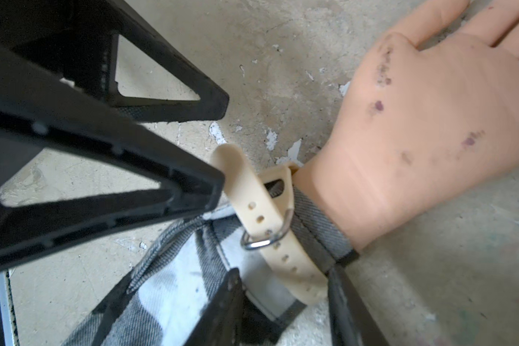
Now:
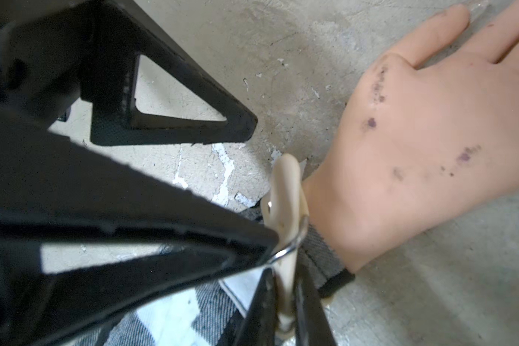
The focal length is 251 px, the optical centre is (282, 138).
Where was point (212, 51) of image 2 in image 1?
[209, 40]
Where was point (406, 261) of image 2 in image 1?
[398, 231]
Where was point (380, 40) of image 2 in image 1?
[372, 24]
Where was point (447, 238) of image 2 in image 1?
[438, 208]
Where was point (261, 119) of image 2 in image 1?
[257, 102]
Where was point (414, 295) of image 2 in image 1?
[407, 263]
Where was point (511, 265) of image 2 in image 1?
[499, 230]
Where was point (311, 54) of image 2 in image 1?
[305, 40]
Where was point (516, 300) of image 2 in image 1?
[504, 264]
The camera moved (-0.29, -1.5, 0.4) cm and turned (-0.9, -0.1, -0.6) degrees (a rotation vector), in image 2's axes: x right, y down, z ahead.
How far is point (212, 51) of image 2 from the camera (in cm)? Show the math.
Match in image 1: (209, 40)
Lens distortion: small, but non-square pixels can throw off triangulation
Depth: about 22.4 cm
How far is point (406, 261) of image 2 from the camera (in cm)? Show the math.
Match in image 1: (398, 231)
Lens distortion: small, but non-square pixels can throw off triangulation
Depth: about 13.4 cm
